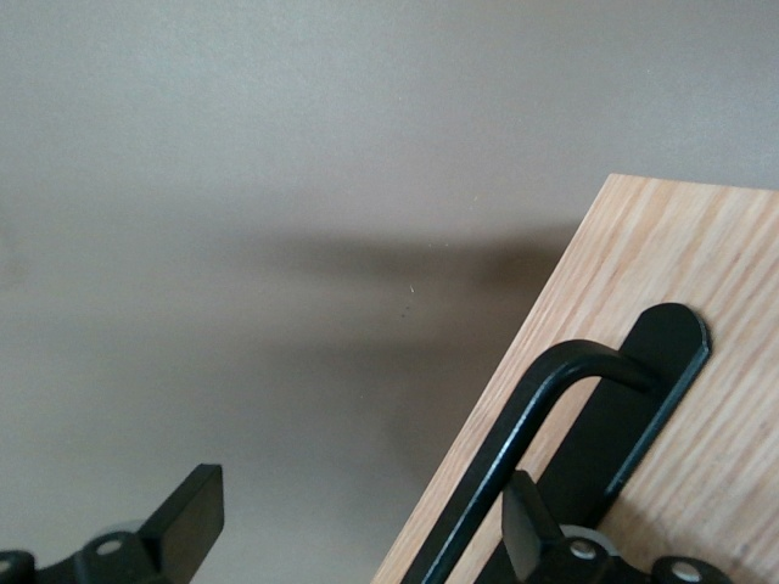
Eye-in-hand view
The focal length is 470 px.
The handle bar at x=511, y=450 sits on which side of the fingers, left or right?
Right.
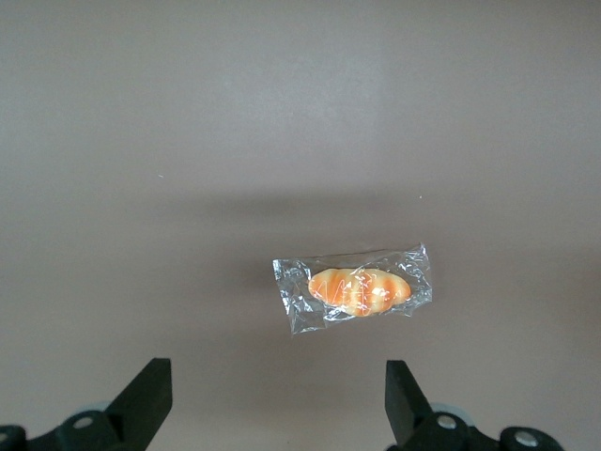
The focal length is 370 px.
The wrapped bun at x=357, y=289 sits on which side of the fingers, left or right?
Right.
